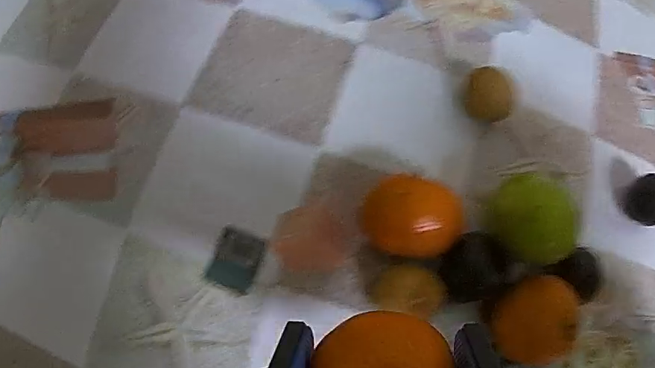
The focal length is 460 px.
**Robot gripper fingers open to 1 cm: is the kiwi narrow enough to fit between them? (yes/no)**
no

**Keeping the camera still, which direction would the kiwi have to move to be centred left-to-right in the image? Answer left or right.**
left

